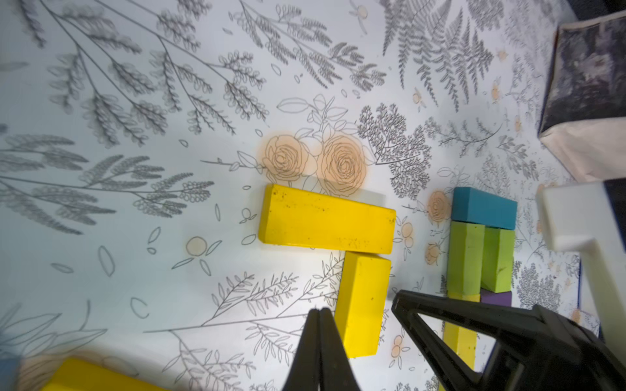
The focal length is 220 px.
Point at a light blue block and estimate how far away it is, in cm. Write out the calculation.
Location: (479, 207)
Edges: (482, 224), (487, 192)
Size in the image = √((487 - 482)² + (224 - 192)²) = 32 px
True size ≈ 2.8 cm
Distance from the camera = focal length · true size / size in the image = 220 · 2.8 / 32 = 19.2 cm
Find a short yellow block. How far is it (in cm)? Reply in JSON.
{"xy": [79, 375], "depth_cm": 8.7}
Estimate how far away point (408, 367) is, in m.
0.184
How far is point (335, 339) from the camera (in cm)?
7.5
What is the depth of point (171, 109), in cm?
10.5
